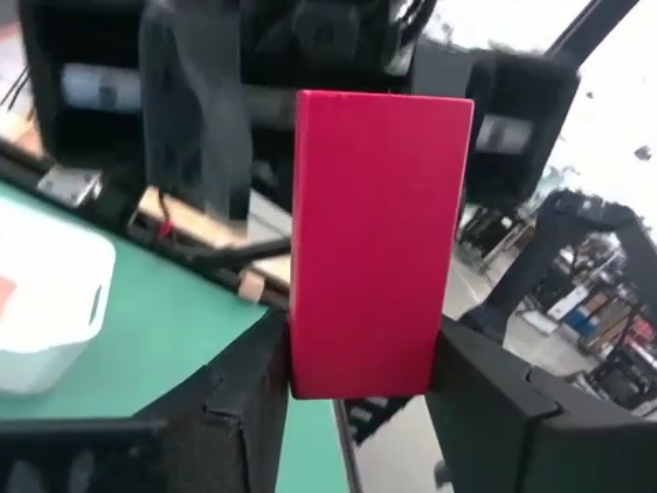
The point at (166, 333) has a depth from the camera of 0.492 m.
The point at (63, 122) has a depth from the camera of 0.145 m.
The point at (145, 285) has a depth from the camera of 0.532 m.
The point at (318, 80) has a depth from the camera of 0.153 m.
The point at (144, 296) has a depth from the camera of 0.516 m.
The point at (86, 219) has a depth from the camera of 0.553 m.
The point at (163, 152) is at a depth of 0.137 m.
